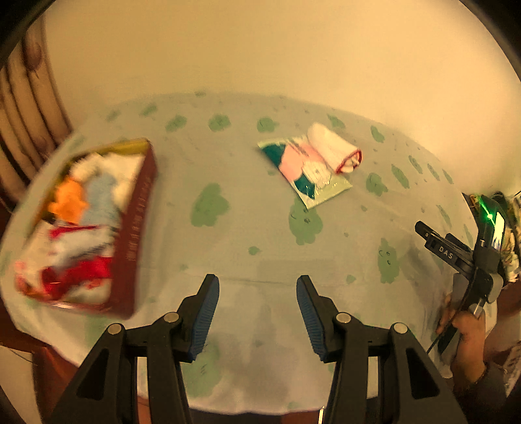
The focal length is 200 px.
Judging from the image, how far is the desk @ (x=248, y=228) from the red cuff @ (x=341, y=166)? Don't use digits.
Sixteen centimetres.
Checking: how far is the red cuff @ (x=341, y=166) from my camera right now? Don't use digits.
Twenty-six centimetres.
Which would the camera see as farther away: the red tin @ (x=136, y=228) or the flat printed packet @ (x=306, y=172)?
The flat printed packet.
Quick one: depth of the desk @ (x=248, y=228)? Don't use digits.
Twenty-three centimetres.
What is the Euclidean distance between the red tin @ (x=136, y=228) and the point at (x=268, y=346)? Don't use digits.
Eighteen centimetres.
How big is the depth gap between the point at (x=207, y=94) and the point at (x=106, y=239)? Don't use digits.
Twenty-eight centimetres.
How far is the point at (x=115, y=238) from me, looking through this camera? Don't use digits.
Sixteen centimetres.
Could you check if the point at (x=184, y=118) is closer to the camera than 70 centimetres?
Yes.
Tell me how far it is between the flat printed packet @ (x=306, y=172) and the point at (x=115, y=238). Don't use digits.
Twenty-five centimetres.
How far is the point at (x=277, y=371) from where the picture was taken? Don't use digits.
Fifteen centimetres.
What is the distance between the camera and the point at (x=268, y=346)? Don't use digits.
Sixteen centimetres.
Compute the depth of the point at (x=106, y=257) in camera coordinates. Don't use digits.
Fifteen centimetres.
